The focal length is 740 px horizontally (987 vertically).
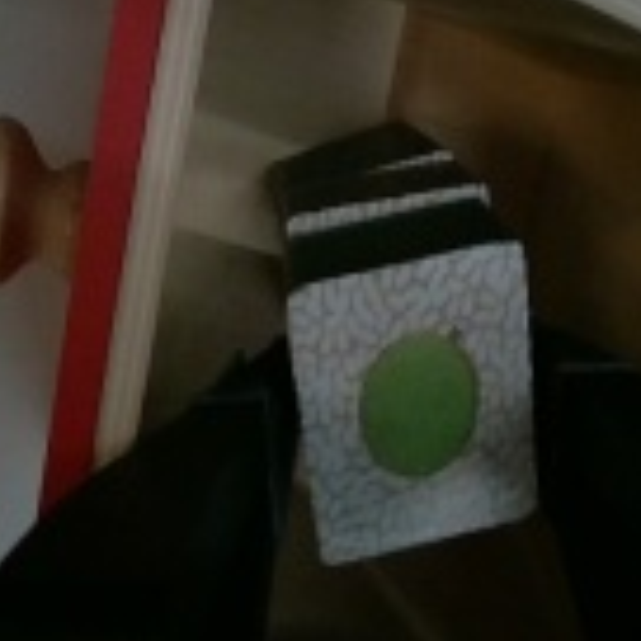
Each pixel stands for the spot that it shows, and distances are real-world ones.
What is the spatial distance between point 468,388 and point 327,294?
0.085 ft

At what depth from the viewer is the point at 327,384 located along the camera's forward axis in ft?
0.376

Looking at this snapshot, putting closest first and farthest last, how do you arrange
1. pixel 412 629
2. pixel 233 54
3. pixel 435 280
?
pixel 435 280, pixel 412 629, pixel 233 54

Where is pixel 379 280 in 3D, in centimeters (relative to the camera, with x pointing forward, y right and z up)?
(11.2, 0.9, 0.5)

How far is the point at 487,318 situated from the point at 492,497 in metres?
0.024

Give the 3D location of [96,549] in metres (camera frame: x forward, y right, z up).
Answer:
(0.081, -0.024, -0.018)

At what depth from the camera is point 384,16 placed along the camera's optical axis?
0.651 feet

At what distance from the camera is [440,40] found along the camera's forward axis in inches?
7.82

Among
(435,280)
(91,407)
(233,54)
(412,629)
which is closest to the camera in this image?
(91,407)

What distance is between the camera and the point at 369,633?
0.515ft

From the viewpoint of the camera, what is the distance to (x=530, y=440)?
121 mm

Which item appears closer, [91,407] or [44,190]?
[91,407]

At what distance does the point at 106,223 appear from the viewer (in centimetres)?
8.5

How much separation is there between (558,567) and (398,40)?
0.366 feet

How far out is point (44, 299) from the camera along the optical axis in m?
0.195

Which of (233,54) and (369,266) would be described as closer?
(369,266)

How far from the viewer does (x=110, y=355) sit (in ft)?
0.291

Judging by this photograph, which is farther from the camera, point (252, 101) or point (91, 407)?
point (252, 101)

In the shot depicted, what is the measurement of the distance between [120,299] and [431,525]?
6.1cm

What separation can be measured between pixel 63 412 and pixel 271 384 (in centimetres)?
3.9

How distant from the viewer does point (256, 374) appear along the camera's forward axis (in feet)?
0.407

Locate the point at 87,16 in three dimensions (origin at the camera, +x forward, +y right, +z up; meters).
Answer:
(0.182, -0.057, 0.056)

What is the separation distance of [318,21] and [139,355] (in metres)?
0.123
